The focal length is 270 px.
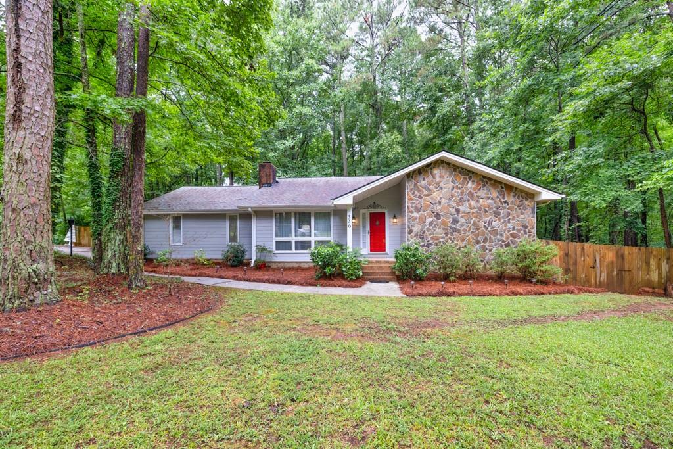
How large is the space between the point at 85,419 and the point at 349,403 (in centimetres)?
227

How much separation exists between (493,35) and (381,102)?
9713 millimetres

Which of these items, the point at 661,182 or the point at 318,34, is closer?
the point at 661,182

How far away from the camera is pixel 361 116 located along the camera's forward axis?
2156 centimetres

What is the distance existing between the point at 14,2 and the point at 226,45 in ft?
13.2

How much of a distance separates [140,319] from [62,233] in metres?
26.0

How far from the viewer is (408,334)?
4.37 meters

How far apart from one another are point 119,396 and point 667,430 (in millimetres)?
4895

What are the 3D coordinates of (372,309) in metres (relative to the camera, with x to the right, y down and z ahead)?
(0.77, 1.80, 5.76)

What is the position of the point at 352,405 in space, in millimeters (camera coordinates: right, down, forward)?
(150, 1692, 2547)

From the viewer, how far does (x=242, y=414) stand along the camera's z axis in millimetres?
2418

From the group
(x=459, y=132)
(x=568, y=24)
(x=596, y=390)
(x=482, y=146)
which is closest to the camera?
(x=596, y=390)

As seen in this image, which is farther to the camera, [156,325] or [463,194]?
[463,194]

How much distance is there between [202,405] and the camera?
2537mm

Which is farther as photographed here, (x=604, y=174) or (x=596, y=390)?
(x=604, y=174)

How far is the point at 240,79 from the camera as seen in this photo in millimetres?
8164

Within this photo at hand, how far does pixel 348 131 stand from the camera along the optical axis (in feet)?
74.4

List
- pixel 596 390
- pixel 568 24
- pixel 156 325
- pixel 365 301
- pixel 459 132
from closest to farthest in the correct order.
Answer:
1. pixel 596 390
2. pixel 156 325
3. pixel 365 301
4. pixel 568 24
5. pixel 459 132

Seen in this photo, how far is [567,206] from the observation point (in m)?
13.3

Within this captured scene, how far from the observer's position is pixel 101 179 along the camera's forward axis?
8461 mm

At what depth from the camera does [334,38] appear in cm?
2075

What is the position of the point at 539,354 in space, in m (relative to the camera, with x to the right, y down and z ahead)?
(2.72, 1.73, 3.65)

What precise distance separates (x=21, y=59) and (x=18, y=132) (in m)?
1.18
